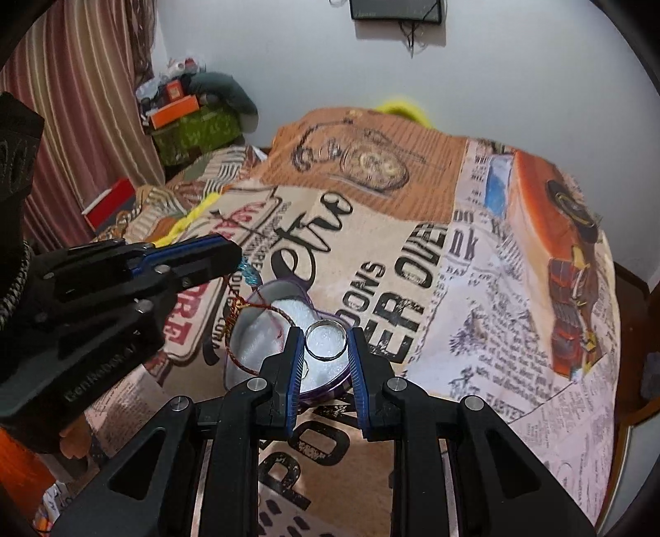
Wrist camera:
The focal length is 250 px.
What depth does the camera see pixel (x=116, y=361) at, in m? 0.056
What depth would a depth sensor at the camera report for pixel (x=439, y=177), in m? 0.443
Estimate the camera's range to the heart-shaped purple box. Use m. 0.194
